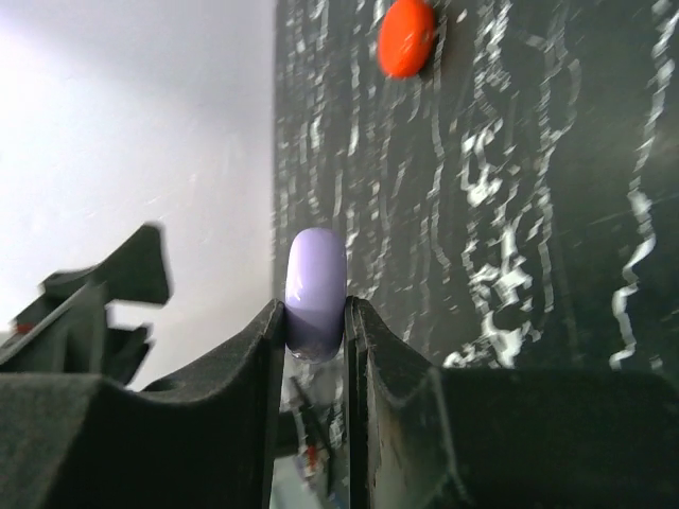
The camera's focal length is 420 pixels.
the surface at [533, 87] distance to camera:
192 mm.
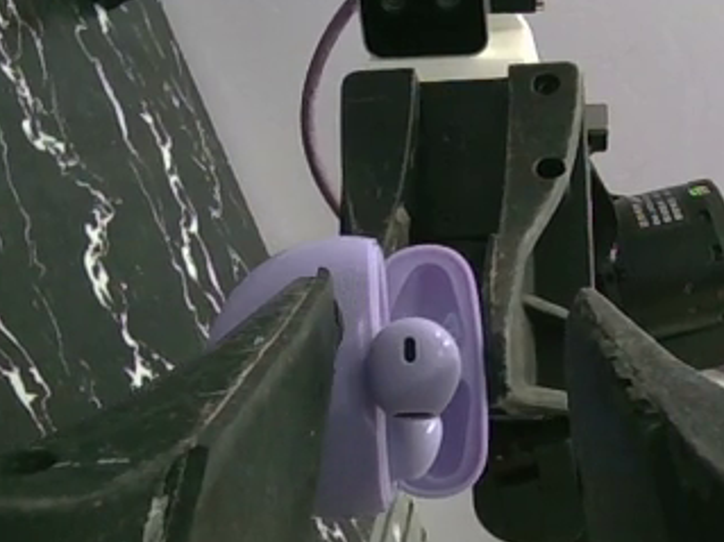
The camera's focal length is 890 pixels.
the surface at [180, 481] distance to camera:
78 mm.
